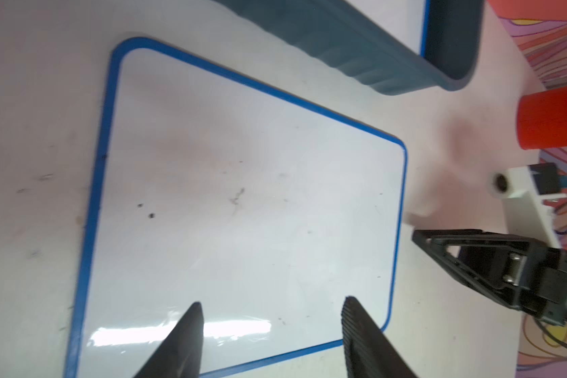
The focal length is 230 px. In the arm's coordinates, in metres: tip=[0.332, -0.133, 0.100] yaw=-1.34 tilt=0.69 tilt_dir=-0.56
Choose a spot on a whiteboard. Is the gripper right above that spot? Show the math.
Whiteboard: pixel (247, 191)
Where the gripper would land: (206, 261)
Error right in the image ≈ 0.032 m
Error up in the image ≈ 0.047 m
Image right, in the arm's axes = (cos(yaw), sin(yaw)) = (cos(-1.34), sin(-1.34)) = (0.229, -0.973)
Image up, in the arm's axes = (-sin(yaw), cos(yaw)) = (0.973, 0.229)
Move = error right × image right + error up × image up = 0.032 × (0.229, -0.973) + 0.047 × (0.973, 0.229) = (0.053, -0.020) m
New position = tip + move = (0.332, -0.133) + (0.053, -0.020) = (0.385, -0.153) m
Length of the move = √(0.053² + (-0.020)²) = 0.057 m
Lined up (within 0.02 m)? 0.057 ≥ 0.02, so no
